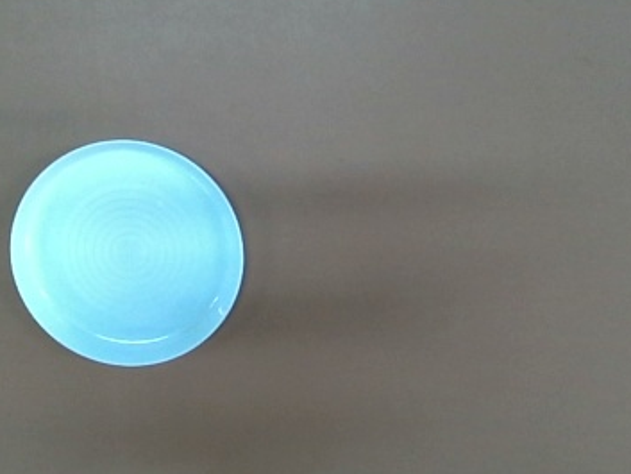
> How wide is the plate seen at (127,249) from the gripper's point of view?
18.6cm.
